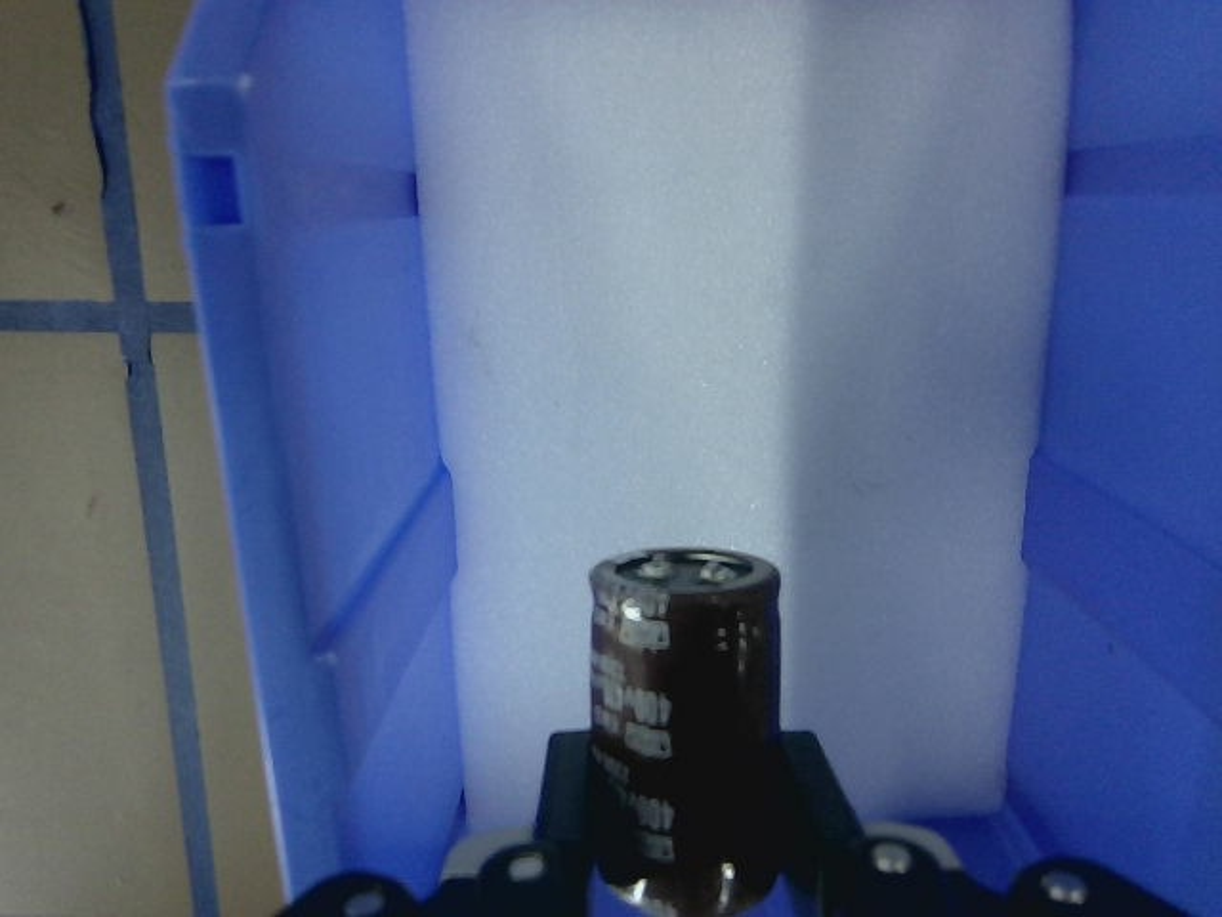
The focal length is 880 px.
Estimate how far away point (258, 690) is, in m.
0.16
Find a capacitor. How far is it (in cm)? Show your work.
Position in the image: (684, 635)
Edge pixels: (590, 732), (778, 732)
Size in pixels = 778 - 590 = 188 px
Actual size ≈ 3.0 cm
Depth = focal length * actual size / size in pixels = 880 * 3.0 / 188 = 14.0 cm
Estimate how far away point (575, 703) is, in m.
0.29
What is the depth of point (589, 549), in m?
0.28
